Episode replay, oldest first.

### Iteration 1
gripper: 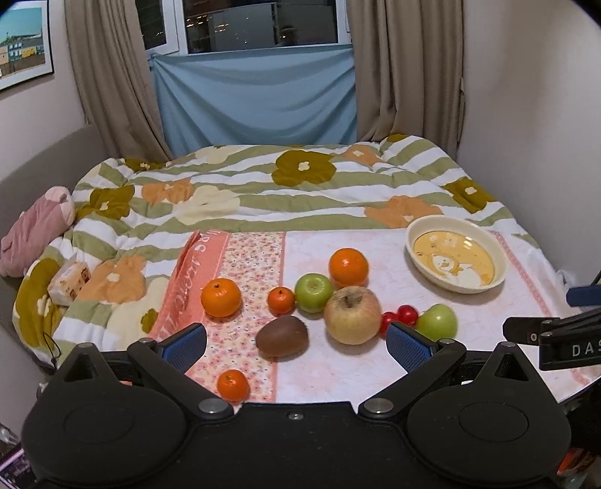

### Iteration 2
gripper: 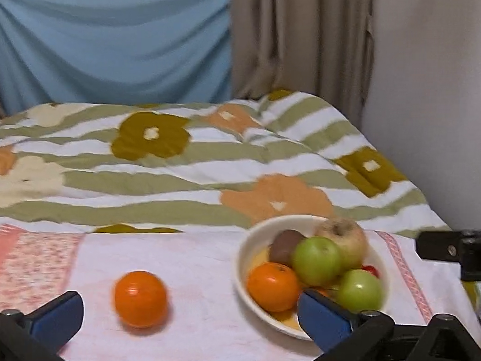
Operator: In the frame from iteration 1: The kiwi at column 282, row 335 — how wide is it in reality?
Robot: ~6.4 centimetres
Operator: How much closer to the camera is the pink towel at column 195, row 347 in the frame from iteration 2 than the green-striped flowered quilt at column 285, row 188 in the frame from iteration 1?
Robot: 69.4 centimetres
